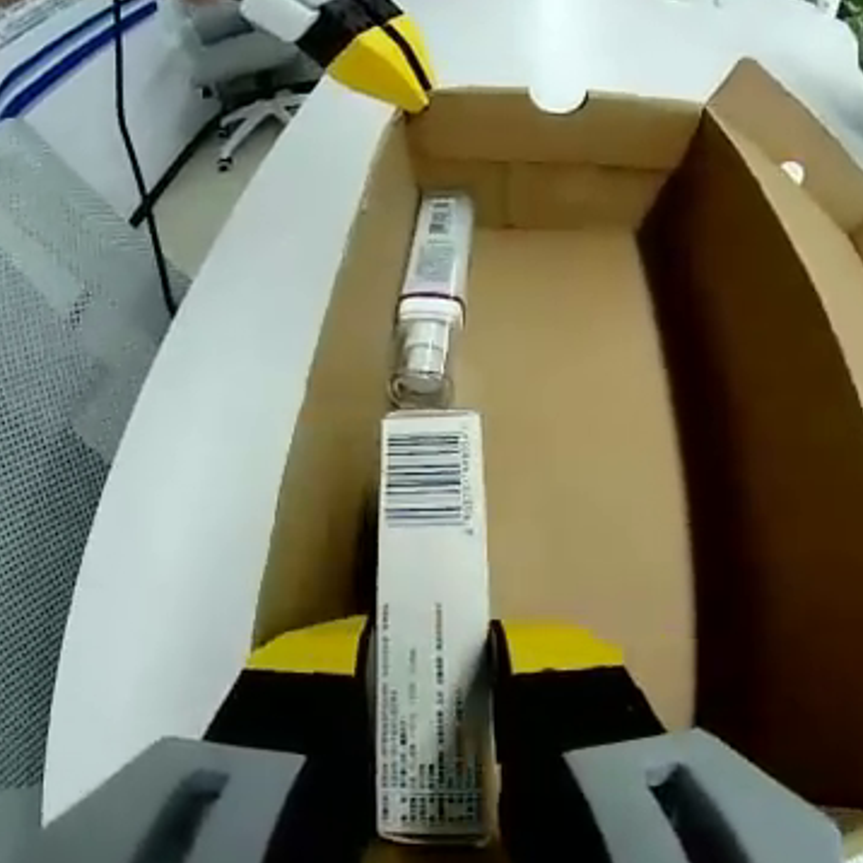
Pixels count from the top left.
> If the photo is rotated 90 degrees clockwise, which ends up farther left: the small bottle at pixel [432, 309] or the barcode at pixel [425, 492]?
the barcode
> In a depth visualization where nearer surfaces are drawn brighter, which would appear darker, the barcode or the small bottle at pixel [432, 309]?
the small bottle
